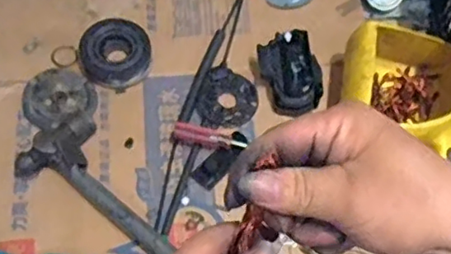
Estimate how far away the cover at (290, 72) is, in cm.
88.6
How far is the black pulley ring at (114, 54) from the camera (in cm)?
89.2
